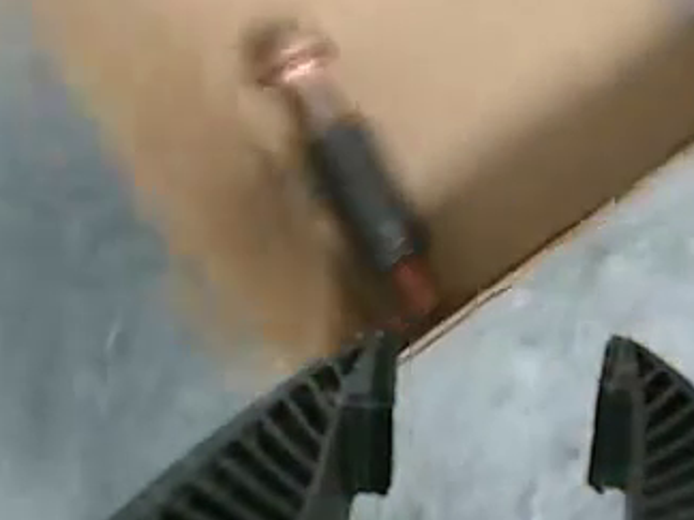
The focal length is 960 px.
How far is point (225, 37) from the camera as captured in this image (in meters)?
0.248

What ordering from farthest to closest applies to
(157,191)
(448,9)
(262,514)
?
(448,9) > (157,191) > (262,514)

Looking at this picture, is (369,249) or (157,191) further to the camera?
(369,249)

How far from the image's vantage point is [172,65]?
23.9cm

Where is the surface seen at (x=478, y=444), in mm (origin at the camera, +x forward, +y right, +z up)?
(242, 33, -46)

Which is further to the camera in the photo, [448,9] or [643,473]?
[448,9]

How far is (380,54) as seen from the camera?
23.4cm

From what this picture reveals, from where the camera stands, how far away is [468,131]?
229 millimetres

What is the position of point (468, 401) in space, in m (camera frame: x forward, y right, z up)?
(0.241, 0.030, -0.035)

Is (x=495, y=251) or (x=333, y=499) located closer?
(x=333, y=499)

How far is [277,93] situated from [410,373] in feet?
0.256

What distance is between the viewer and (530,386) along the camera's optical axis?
23.5 centimetres

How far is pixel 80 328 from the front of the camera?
27.7cm

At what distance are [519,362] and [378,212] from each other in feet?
0.170

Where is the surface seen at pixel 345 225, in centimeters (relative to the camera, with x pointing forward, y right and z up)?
(23.0, 0.0, 0.8)

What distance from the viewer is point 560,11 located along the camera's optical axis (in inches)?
8.58

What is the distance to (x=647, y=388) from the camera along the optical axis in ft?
0.376

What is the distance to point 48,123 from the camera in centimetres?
27.2

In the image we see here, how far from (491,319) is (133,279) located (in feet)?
0.322

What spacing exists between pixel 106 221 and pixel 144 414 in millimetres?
53

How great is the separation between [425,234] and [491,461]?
0.195 feet

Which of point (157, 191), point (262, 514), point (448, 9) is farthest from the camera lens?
point (448, 9)

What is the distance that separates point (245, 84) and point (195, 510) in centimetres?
17.1
